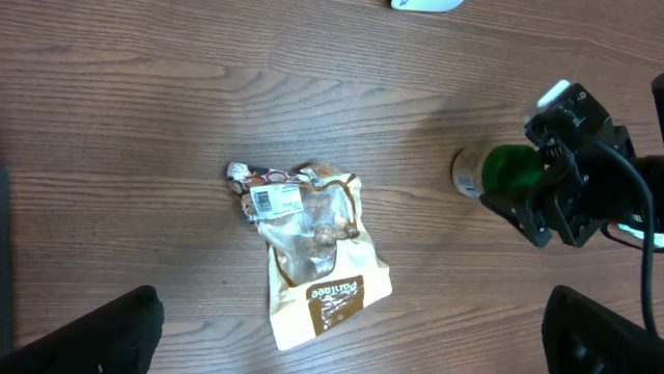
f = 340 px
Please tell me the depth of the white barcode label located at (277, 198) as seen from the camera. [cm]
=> around 34.7 centimetres
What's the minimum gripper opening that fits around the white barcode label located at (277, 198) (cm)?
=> around 4.8 centimetres
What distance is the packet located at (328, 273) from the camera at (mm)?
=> around 369 millimetres
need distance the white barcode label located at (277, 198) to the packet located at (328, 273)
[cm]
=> around 10.0 centimetres
